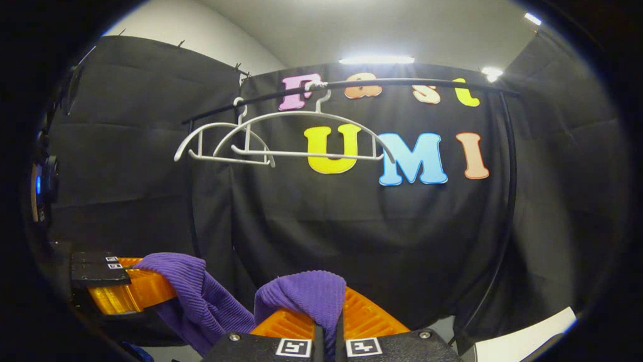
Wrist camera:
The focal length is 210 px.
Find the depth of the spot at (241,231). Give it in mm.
About 1066 millimeters from the camera.

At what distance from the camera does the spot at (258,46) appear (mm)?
I'd say 2128 millimeters.

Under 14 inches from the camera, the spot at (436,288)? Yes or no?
No

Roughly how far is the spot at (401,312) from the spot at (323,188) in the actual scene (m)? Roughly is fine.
Roughly 0.91 meters in a straight line.

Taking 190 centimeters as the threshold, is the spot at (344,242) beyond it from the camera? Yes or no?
No

